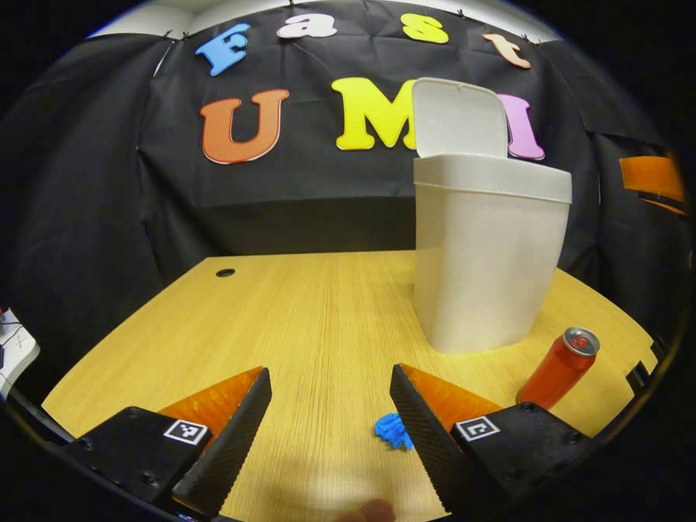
Can you tell me which is farther away, the spot at (320, 129) or the light wooden desktop at (320, 310)?
Answer:
spot at (320, 129)
hey which is further back, the white plastic garbage bin at (486, 264) or the blue crumpled paper at (393, 430)
Answer:
white plastic garbage bin
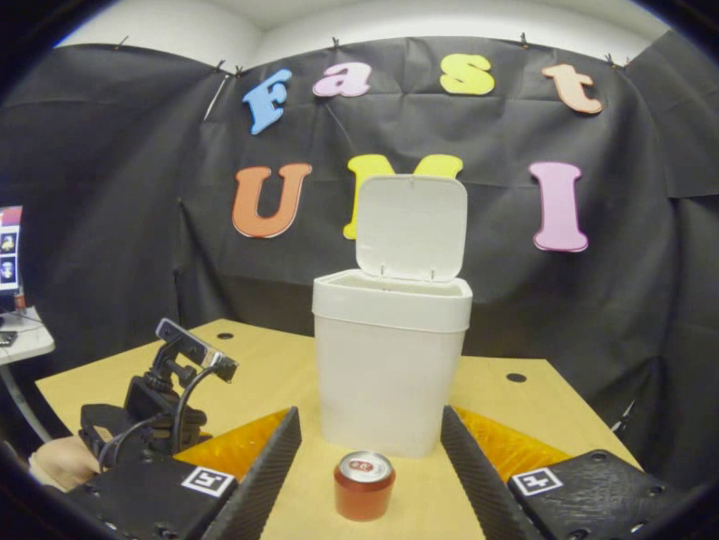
Can you tell me which is farther away, the spot at (437, 382) or the raised lid at (411, 227)?
Answer:
raised lid at (411, 227)
hey which is further back, the spot at (442, 132) or the spot at (603, 229)
Answer:
spot at (442, 132)
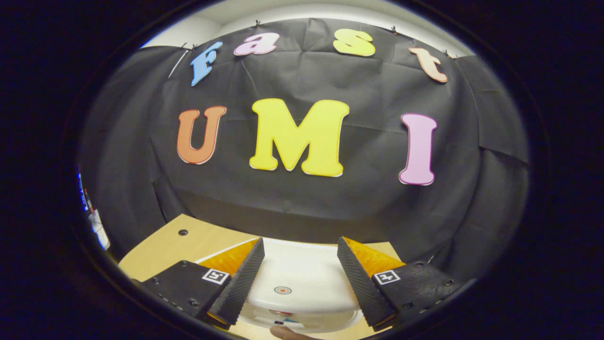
hey which is further back, the spot at (373, 204) or the spot at (225, 214)
Answer:
spot at (225, 214)
